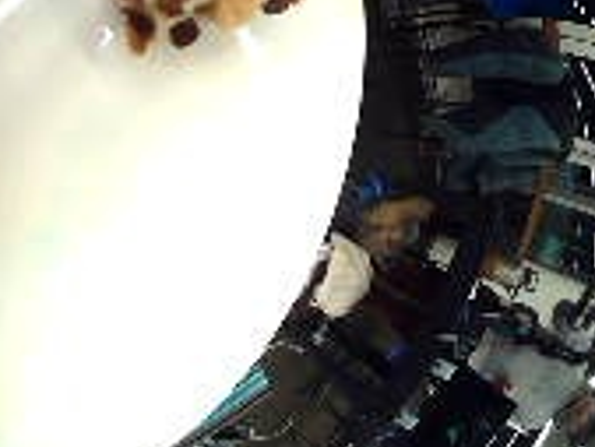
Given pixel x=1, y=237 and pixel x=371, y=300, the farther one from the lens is pixel x=371, y=300.
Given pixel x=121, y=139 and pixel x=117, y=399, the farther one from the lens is pixel x=117, y=399.
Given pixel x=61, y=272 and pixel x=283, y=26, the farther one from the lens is pixel x=283, y=26.
